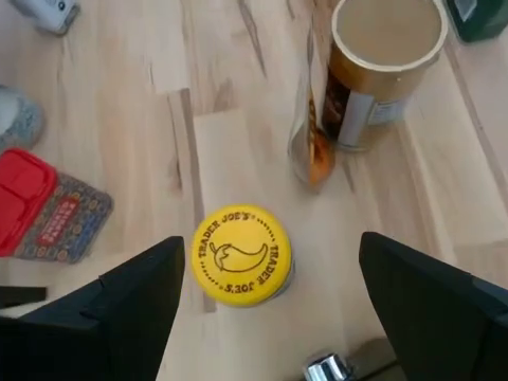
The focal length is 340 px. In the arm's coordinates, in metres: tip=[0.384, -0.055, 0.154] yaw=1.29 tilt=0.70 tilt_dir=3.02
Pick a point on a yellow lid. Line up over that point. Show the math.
Yellow lid: at (241, 253)
Where the gripper would land: (279, 271)
Gap right in the image ≈ -0.018 m
Gap up in the image ≈ 0.008 m
Image right, in the arm's axes = (cos(yaw), sin(yaw)) = (cos(1.29), sin(1.29)) = (0.277, 0.961)
Image up, in the arm's axes = (-sin(yaw), cos(yaw)) = (-0.961, 0.277)
Move = gap right × image right + gap up × image up = -0.018 × (0.277, 0.961) + 0.008 × (-0.961, 0.277) = (-0.013, -0.015) m
New position = tip + move = (0.384, -0.055) + (-0.013, -0.015) = (0.371, -0.070) m
Length of the move = √((-0.013)² + (-0.015)²) = 0.01985 m
Lined up before the move (within 0.02 m)? 0.01985 < 0.02, so yes
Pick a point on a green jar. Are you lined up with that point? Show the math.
Green jar: at (481, 16)
Where the gripper would land: (279, 271)
Gap right in the image ≈ 0.158 m
Gap up in the image ≈ 0.196 m
Image right, in the arm's axes = (cos(yaw), sin(yaw)) = (cos(1.29), sin(1.29)) = (0.277, 0.961)
Image up, in the arm's axes = (-sin(yaw), cos(yaw)) = (-0.961, 0.277)
Move = gap right × image right + gap up × image up = 0.158 × (0.277, 0.961) + 0.196 × (-0.961, 0.277) = (-0.145, 0.206) m
New position = tip + move = (0.384, -0.055) + (-0.145, 0.206) = (0.239, 0.151) m
Length of the move = √((-0.145)² + 0.206²) = 0.252 m
Lined up (within 0.02 m)? 0.252 ≥ 0.02, so no
